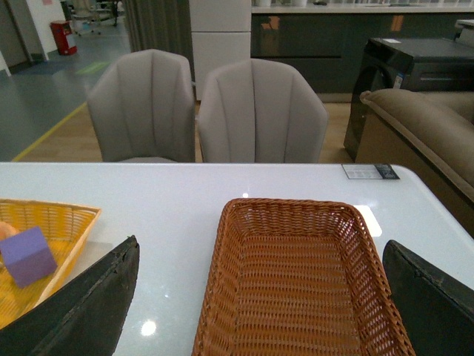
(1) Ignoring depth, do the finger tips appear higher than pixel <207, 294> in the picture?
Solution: yes
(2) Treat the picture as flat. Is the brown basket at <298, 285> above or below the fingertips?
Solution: below
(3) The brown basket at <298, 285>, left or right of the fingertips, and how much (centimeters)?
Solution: right 9.0 centimeters
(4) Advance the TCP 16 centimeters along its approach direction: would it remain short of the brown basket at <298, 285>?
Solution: yes
